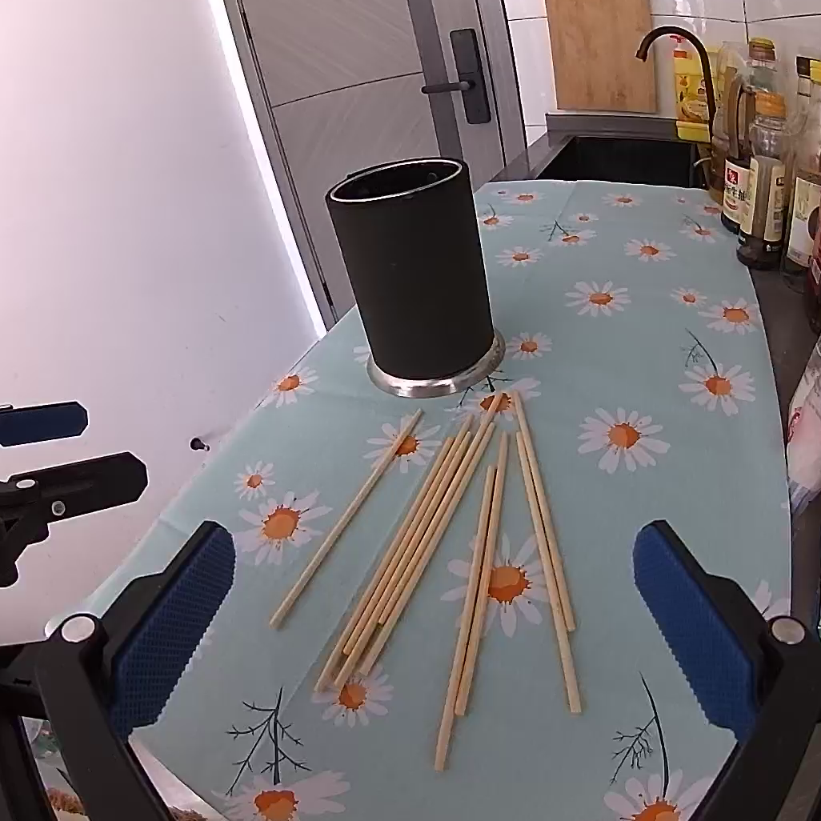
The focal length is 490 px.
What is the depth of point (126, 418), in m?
1.356
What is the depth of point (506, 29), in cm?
102.7
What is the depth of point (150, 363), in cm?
141.0
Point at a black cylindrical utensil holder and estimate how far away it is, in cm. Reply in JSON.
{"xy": [406, 227], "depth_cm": 35.2}
